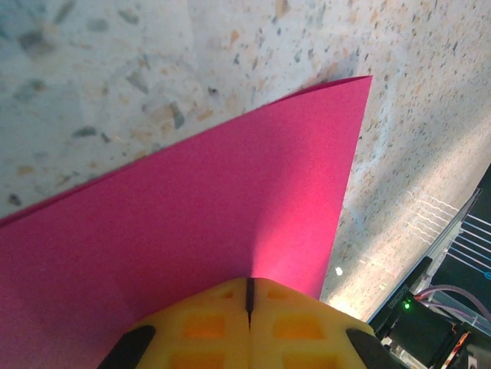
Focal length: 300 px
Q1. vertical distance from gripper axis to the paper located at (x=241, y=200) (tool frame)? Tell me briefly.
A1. Nudge it 38 millimetres up.

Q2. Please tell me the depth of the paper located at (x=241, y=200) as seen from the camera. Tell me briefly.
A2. 70 millimetres or so.

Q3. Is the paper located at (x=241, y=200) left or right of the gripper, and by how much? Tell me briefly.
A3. That's 2 millimetres to the left.

